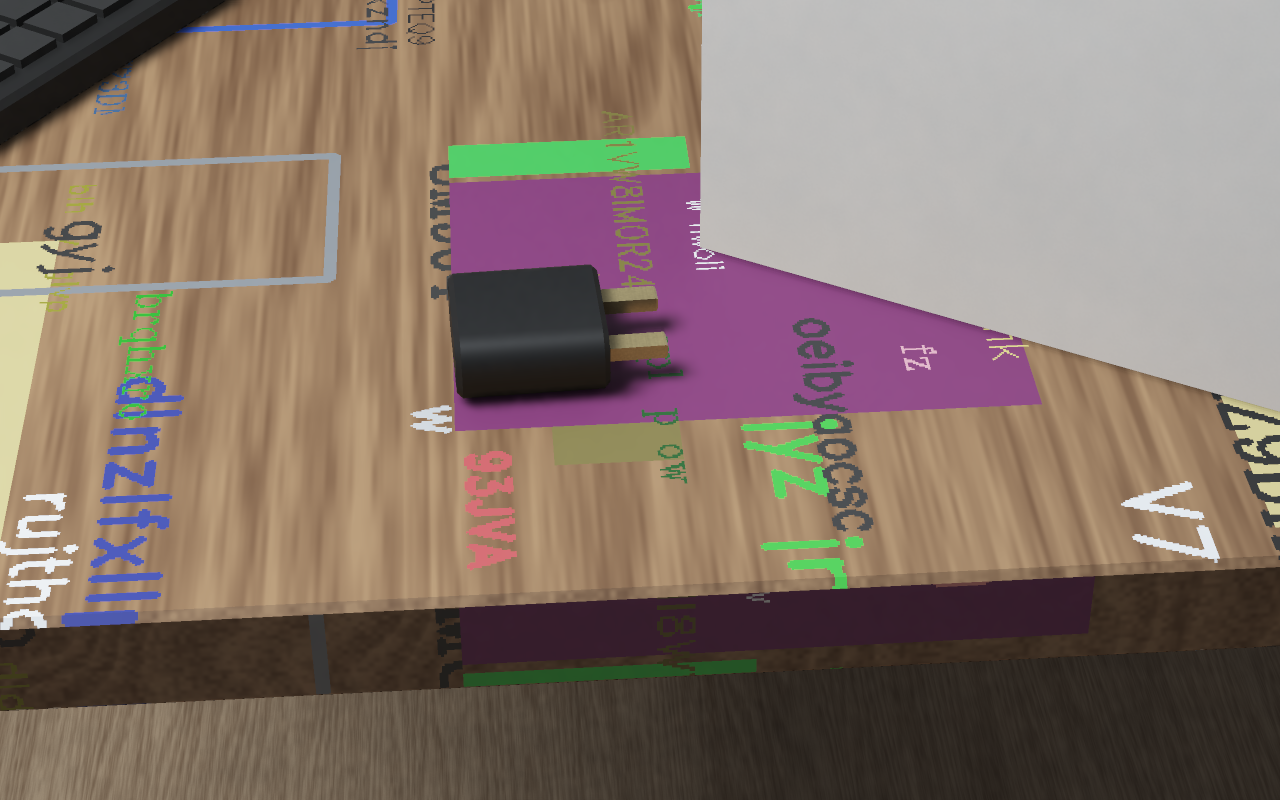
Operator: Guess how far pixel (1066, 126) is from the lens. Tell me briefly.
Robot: Its depth is about 679 millimetres.
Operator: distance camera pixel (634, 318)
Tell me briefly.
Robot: Roughly 731 millimetres.
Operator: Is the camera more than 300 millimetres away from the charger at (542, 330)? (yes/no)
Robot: Yes.
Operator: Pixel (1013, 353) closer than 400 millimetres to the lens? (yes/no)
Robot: No.
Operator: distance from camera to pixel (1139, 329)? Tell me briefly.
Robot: About 701 millimetres.
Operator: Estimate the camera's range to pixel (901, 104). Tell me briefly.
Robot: 700 millimetres, roughly.
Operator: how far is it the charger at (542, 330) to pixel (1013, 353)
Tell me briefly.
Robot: About 127 millimetres apart.
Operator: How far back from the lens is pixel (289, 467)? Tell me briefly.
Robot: Somewhere near 678 millimetres.
